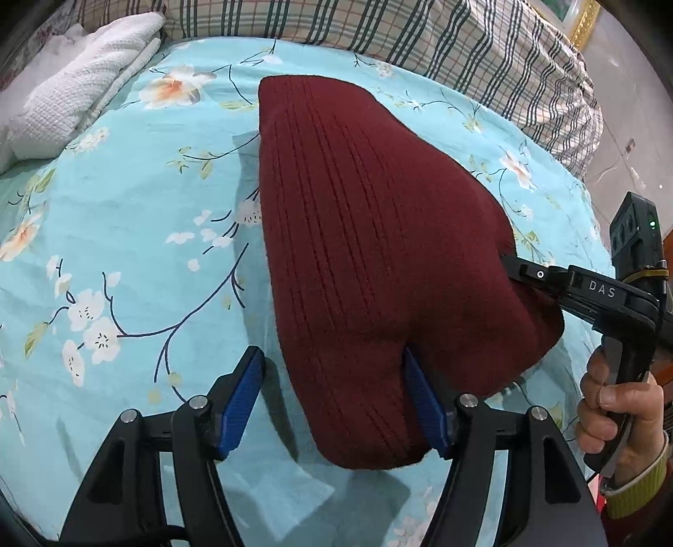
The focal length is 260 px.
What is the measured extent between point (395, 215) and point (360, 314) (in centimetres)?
4.4

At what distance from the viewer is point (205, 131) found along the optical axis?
192 millimetres

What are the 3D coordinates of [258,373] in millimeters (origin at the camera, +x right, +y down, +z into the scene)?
(-32, 41, 108)

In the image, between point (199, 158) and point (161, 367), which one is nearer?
point (161, 367)

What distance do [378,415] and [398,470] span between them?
5.7cm

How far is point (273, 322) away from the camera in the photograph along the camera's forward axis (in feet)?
0.44

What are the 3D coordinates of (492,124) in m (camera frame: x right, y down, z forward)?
(0.340, -0.333, 0.394)

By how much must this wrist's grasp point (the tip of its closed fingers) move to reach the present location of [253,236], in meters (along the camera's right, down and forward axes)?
(-0.049, -0.064, 0.027)

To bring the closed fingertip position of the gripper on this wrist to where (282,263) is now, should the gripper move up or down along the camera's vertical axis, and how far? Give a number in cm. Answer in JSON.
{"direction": "up", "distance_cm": 4.3}

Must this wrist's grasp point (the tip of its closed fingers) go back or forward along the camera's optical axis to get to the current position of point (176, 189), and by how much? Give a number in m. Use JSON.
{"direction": "forward", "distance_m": 0.024}

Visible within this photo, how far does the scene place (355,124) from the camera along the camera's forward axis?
12.5cm

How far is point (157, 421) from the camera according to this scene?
64mm

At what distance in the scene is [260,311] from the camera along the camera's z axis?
0.443 feet

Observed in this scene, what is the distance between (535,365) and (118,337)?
0.31 m

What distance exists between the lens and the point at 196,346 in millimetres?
114

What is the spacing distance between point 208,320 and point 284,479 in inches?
3.48

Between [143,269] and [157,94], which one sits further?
[157,94]

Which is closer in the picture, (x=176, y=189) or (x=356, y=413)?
(x=356, y=413)

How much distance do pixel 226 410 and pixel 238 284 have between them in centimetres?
8.1

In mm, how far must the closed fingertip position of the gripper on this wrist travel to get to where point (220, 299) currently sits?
65

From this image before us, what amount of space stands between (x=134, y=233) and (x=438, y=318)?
18.2cm

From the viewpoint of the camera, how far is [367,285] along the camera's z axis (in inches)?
3.79

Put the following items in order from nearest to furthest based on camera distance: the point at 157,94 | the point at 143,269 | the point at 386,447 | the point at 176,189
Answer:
1. the point at 386,447
2. the point at 143,269
3. the point at 176,189
4. the point at 157,94

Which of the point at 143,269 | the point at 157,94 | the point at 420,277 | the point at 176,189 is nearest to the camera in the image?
the point at 420,277

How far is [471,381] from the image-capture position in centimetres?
11.2

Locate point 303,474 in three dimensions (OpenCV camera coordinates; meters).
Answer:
(-0.013, 0.090, 0.097)

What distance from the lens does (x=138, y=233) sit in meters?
0.13
